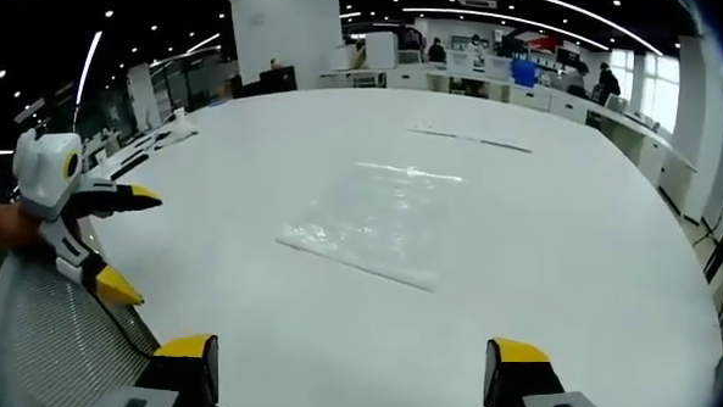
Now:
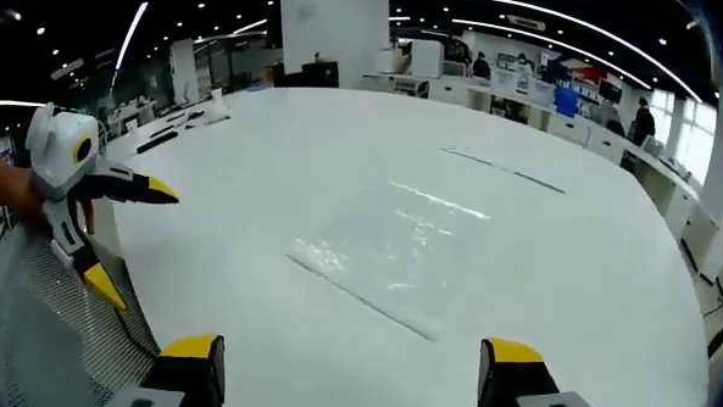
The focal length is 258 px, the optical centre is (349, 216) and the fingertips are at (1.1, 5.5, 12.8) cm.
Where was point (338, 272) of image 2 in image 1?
[327, 246]
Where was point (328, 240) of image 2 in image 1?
[313, 221]
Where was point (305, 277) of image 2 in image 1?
[295, 255]
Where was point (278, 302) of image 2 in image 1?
[274, 283]
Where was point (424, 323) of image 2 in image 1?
[418, 277]
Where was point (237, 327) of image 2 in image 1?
[233, 314]
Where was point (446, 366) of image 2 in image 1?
[447, 312]
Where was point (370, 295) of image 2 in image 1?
[361, 261]
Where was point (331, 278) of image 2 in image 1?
[320, 252]
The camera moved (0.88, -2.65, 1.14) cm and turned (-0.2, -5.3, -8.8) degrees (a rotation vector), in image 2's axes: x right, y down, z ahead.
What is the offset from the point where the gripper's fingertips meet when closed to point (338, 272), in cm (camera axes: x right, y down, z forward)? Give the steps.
Same point in image 1: (327, 246)
Lens distortion: small
Without the rotation = (327, 246) rotated by (0.2, 5.3, 8.8) degrees = (347, 243)
Shift in y = 243 - 272 = -29 px
Pixels from centre = 243 - 216 = 27 px
Depth = (focal length · move down - pixels from centre · move ahead) / shift = (258 · (-2.65) - 27 · 1.14) / (-29) = (-683.7 - 30.78) / (-29) = -714.48 / (-29) = 24.6 cm
Right of the camera = (x - centre x) · depth / focal length = (338 - 349) · 24.6 / 258 = -1.0 cm
Down from the camera = (y - centre y) · depth / focal length = (272 - 216) · 24.6 / 258 = 5.3 cm
Offset = (right, down, depth) - fingertips = (-1.0, 5.3, 24.6) - (1.1, 5.5, 12.8) = (-2.1, -0.2, 11.8) cm
Is that point where the fingertips would close? no
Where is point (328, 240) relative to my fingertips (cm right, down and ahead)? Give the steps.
Same point in image 1: (313, 221)
Lens distortion: small
Without the rotation = (313, 221) rotated by (0.2, 5.3, 8.8) degrees = (337, 216)
Shift in y = 216 - 240 = -24 px
Pixels from centre = 216 - 216 = 0 px
Depth = (focal length · move down - pixels from centre · move ahead) / shift = (258 · (-2.65) - 0 · 1.14) / (-24) = (-683.7 - 0) / (-24) = -683.7 / (-24) = 28.5 cm
Right of the camera = (x - centre x) · depth / focal length = (328 - 349) · 28.5 / 258 = -2.3 cm
Down from the camera = (y - centre y) · depth / focal length = (240 - 216) · 28.5 / 258 = 2.7 cm
Offset = (right, down, depth) - fingertips = (-2.3, 2.7, 28.5) - (1.1, 5.5, 12.8) = (-3.4, -2.8, 15.7) cm
Is that point where the fingertips would close? no
